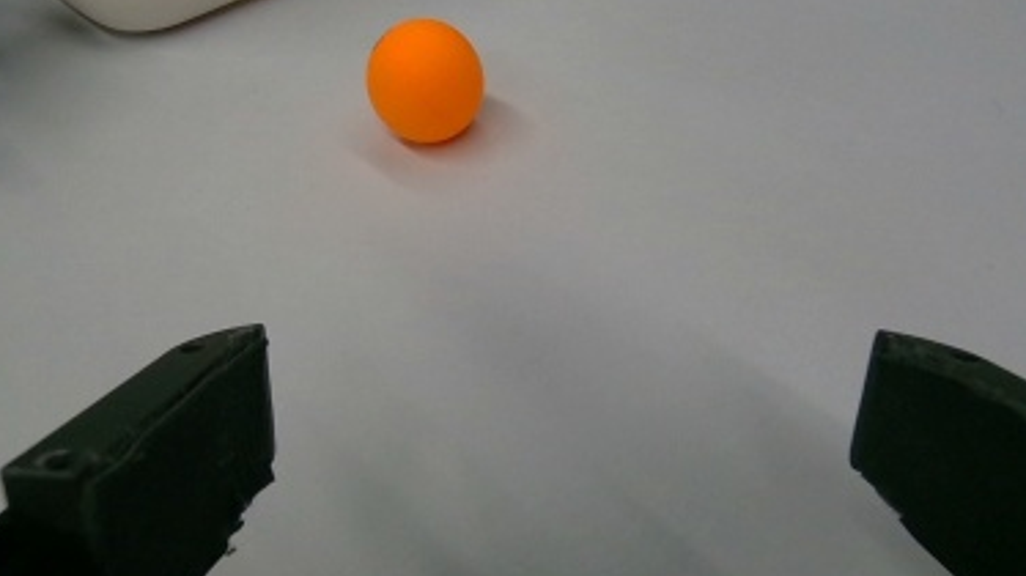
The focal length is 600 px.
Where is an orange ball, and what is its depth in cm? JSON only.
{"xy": [423, 75], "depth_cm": 18.9}
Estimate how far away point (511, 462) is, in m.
0.138
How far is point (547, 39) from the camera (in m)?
0.257
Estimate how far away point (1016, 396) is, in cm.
6.6
